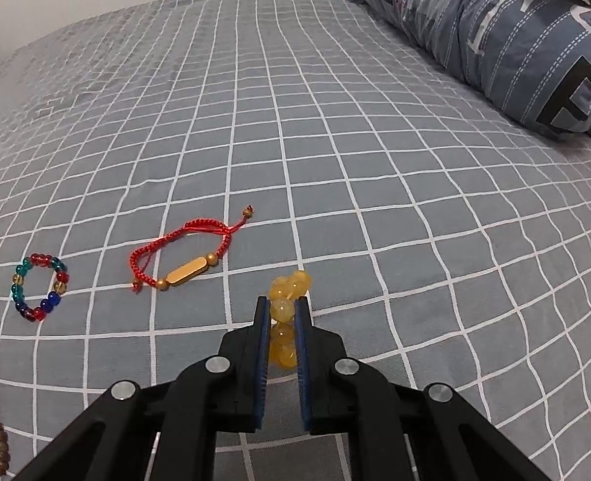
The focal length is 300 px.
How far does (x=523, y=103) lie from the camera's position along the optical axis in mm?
310

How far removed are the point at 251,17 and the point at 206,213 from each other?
626 millimetres

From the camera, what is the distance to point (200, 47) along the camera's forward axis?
0.49 meters

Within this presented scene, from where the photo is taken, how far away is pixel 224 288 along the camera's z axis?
0.18 meters

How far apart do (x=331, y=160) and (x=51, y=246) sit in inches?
10.30

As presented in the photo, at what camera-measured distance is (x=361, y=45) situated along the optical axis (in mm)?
502

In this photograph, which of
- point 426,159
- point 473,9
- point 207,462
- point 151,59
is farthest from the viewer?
point 151,59

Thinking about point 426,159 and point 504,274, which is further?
point 426,159

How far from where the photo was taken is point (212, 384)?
2.59 inches

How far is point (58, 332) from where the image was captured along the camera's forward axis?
0.15 m

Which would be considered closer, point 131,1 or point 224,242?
point 224,242

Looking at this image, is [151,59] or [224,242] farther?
[151,59]

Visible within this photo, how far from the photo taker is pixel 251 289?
0.19 meters

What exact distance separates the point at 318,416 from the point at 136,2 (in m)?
1.15

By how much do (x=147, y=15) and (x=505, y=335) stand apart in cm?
102.2

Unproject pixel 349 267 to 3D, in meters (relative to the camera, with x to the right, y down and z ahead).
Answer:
(0.035, 0.018, 0.196)

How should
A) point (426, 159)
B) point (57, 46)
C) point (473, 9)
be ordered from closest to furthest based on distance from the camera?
point (426, 159) → point (473, 9) → point (57, 46)

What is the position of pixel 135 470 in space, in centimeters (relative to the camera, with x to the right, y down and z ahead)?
(-3.4, 5.1, 4.5)

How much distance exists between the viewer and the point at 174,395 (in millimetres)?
60

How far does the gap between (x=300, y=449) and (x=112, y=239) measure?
0.20 meters

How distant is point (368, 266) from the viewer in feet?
0.65

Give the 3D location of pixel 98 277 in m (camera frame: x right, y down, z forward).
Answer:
(-0.141, 0.028, 0.184)

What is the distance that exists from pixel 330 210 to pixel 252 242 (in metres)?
0.06
